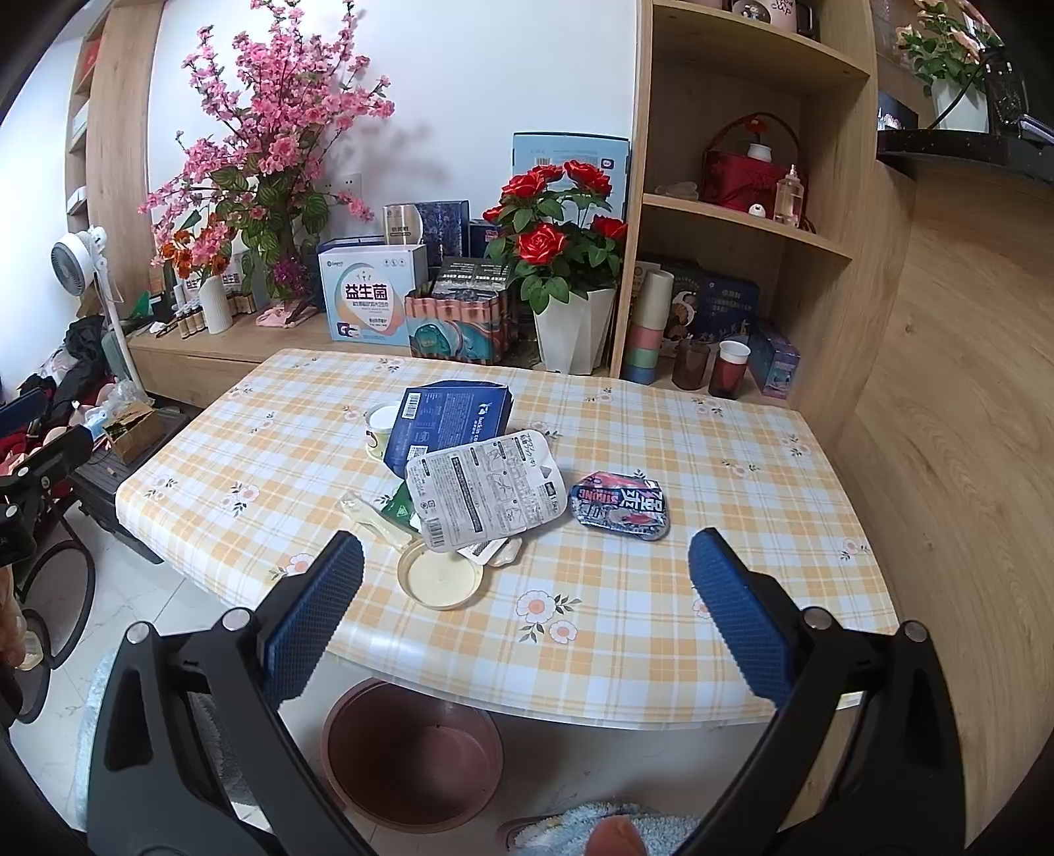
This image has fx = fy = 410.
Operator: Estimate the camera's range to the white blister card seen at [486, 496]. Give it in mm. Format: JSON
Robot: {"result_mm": 431}
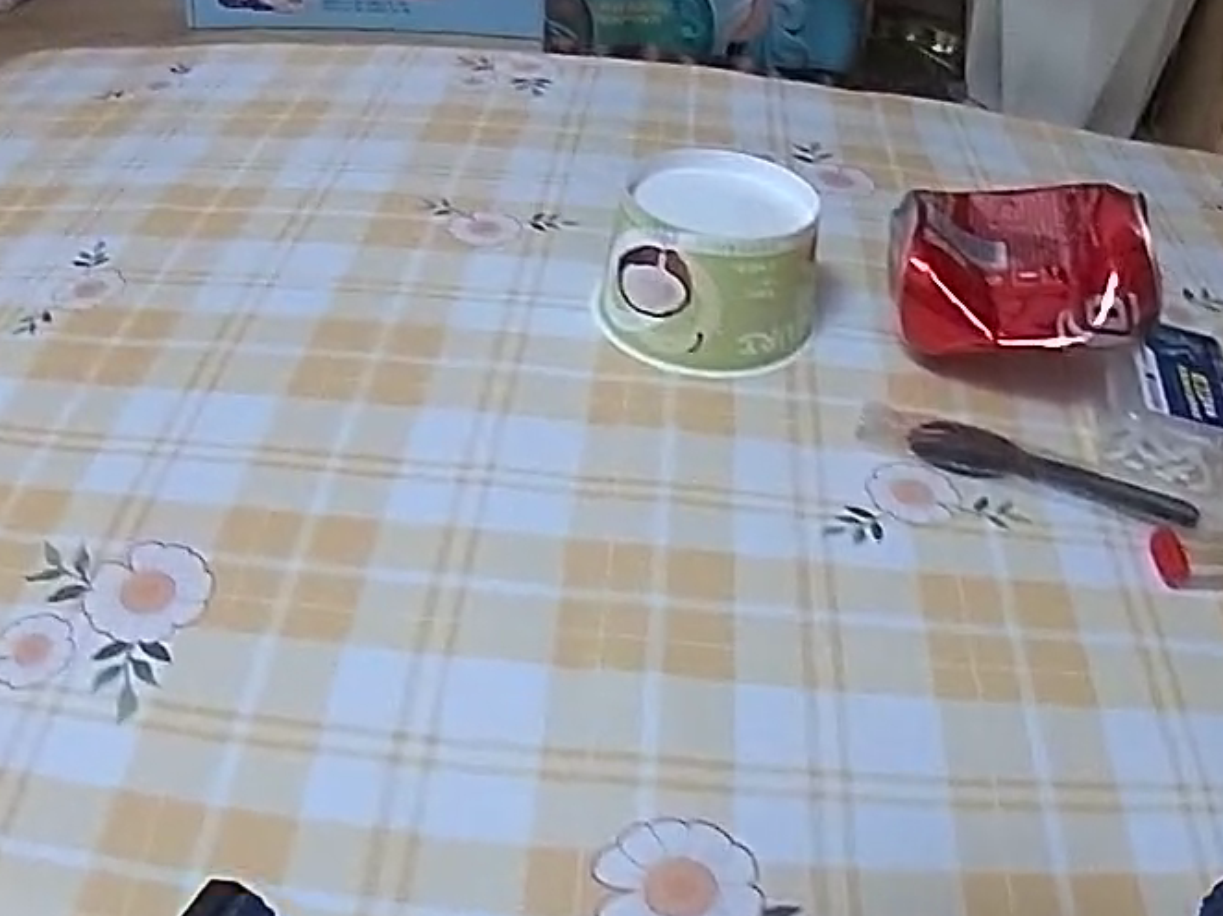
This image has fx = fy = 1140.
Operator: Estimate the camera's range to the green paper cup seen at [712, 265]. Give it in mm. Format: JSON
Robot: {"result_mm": 377}
